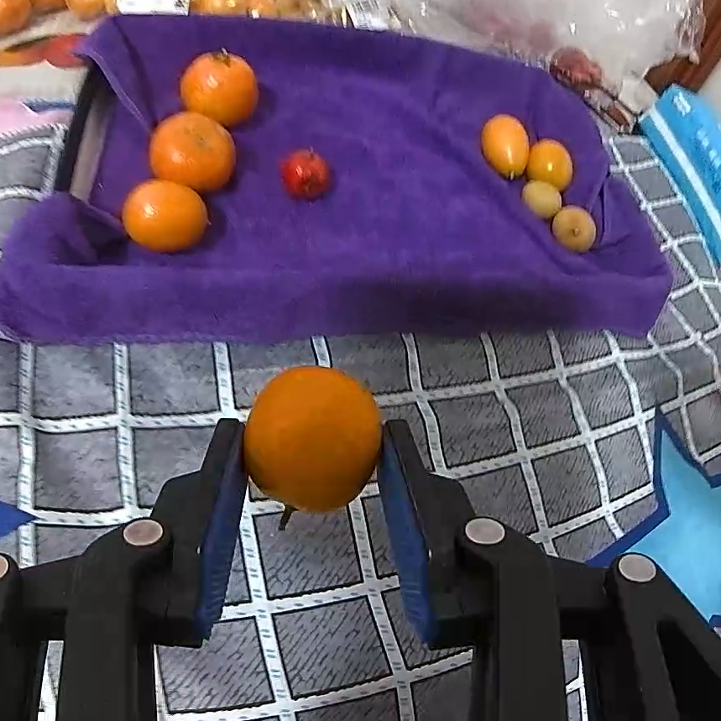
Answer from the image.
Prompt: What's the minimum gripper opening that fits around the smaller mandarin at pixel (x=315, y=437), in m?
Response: Approx. 0.031 m

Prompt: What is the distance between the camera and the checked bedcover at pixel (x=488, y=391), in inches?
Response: Approx. 9.0 in

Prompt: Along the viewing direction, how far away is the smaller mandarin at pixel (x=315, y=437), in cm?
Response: Approx. 10.3 cm

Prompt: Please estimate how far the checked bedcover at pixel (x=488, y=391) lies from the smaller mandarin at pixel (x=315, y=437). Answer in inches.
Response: Approx. 6.0 in

